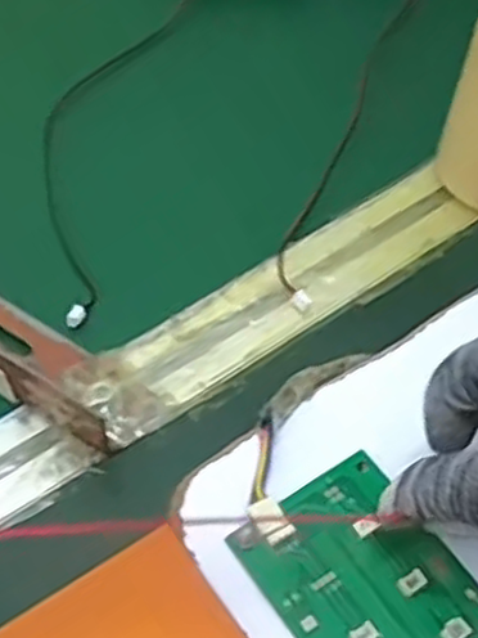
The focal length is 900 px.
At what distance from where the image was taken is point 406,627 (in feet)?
1.00

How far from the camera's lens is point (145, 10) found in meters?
0.63

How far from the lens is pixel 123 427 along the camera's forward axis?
14.71 inches

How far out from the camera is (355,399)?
36.7cm

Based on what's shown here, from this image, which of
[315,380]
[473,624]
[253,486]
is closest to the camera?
[473,624]

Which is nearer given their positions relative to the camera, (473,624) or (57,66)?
(473,624)

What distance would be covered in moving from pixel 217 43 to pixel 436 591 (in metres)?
0.37

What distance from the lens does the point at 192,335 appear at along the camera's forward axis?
16.01 inches

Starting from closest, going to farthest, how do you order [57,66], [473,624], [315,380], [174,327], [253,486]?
[473,624], [253,486], [315,380], [174,327], [57,66]

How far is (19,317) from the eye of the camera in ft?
1.35

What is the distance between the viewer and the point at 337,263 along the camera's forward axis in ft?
1.42

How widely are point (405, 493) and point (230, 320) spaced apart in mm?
144

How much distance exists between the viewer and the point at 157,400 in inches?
15.11

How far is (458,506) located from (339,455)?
3.12 inches

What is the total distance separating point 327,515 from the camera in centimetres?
32.9

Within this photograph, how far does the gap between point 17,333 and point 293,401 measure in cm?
13.3

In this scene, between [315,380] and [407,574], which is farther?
[315,380]

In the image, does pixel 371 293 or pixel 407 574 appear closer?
pixel 407 574

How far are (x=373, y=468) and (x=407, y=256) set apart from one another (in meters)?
0.13

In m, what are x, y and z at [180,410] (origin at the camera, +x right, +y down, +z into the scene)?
(-0.025, 0.039, 0.382)

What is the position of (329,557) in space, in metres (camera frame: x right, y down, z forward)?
(0.033, 0.087, 0.323)

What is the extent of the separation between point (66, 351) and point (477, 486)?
0.20m

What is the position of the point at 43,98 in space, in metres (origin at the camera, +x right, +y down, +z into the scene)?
(-0.130, -0.145, 0.611)
